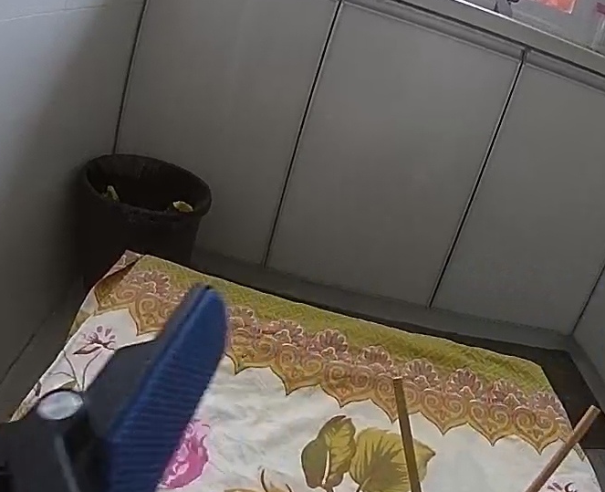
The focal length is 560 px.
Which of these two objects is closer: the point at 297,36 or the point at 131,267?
the point at 131,267

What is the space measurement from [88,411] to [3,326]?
0.887 meters

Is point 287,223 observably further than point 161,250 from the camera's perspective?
Yes

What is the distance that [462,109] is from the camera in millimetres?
1119

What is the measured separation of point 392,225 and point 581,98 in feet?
1.673

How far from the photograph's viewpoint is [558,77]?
107.2 centimetres

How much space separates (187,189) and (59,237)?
284 mm

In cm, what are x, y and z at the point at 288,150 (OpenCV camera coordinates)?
(-3.0, -20.1, 118.6)

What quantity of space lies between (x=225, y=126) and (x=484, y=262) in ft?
2.187

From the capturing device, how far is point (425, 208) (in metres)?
1.226

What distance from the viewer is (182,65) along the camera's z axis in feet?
3.682

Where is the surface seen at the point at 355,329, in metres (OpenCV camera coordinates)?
(0.068, 0.113, 0.748)

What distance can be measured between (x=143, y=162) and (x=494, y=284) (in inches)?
33.57

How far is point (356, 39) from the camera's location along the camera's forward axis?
1.073 meters

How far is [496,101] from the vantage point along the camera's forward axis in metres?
1.106

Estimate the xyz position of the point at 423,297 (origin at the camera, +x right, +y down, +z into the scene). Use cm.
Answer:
(28.7, 12.6, 133.3)

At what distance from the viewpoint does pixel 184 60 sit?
1.118 metres

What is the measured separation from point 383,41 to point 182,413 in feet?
3.546

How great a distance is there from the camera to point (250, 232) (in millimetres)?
1276

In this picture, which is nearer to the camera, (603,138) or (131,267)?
(131,267)

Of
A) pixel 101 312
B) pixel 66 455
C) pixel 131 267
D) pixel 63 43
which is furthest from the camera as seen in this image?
pixel 63 43

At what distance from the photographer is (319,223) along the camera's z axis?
1257 millimetres

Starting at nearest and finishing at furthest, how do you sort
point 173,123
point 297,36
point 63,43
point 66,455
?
point 66,455 < point 63,43 < point 297,36 < point 173,123
